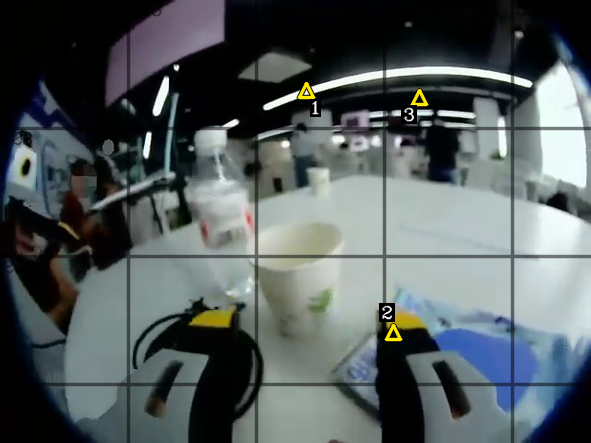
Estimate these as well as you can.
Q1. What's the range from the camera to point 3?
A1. 3.80 m.

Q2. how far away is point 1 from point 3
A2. 3.06 m.

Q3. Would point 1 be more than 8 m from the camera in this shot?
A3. No.

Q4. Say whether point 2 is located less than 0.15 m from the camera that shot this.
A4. Yes.

